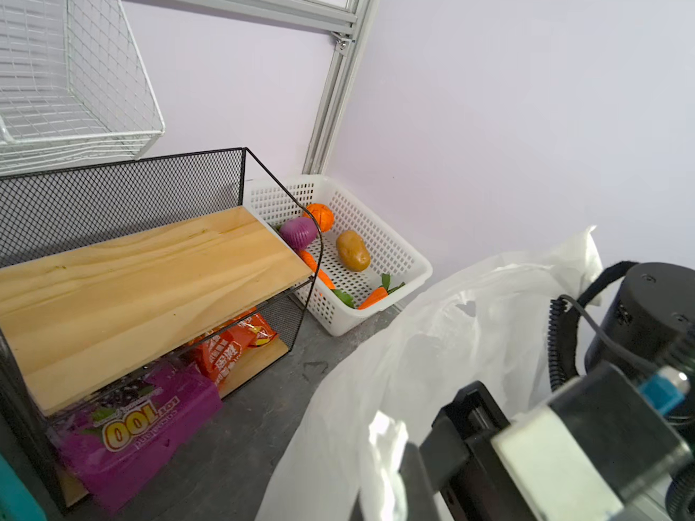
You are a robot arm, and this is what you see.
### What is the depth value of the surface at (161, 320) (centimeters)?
37.3 centimeters.

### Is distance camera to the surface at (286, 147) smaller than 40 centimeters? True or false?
False.

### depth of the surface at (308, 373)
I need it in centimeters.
57.5 centimeters.

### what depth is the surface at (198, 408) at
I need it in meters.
0.414 meters.

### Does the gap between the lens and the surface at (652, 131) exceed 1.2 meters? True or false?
False.

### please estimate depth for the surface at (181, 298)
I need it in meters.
0.399 meters.

